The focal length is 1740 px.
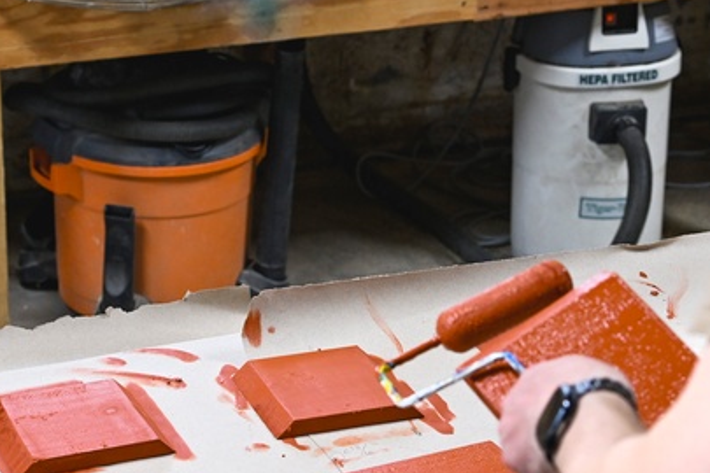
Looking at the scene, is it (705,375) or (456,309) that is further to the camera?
(456,309)

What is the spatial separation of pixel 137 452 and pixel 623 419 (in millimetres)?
886

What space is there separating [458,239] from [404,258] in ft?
0.51

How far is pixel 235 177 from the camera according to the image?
402 cm

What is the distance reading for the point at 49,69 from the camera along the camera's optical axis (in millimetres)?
4692

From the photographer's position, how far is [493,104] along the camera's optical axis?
540cm

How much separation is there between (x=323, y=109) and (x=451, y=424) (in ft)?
10.1

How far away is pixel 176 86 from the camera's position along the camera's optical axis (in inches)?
158

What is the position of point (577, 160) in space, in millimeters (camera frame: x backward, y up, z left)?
(-4278, 186, -537)

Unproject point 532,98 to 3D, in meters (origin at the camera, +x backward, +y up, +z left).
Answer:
(-4.28, 0.34, -0.43)

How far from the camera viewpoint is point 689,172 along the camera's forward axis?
17.7 ft

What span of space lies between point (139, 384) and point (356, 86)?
3.06 m

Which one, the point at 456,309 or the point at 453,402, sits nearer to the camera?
the point at 456,309

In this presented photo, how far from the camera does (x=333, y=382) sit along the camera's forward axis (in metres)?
2.20

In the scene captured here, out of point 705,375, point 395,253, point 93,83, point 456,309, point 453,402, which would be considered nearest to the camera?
point 705,375

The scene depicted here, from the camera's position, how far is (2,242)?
376cm

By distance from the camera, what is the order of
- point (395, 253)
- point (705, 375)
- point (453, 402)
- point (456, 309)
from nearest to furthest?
1. point (705, 375)
2. point (456, 309)
3. point (453, 402)
4. point (395, 253)

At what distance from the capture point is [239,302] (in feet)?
7.92

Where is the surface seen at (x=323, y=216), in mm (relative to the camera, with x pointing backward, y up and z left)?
(-4971, 58, 91)

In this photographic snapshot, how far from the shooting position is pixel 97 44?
3.61 metres

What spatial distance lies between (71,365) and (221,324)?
23 centimetres

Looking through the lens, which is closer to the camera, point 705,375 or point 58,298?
point 705,375

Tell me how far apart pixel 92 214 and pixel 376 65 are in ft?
4.78
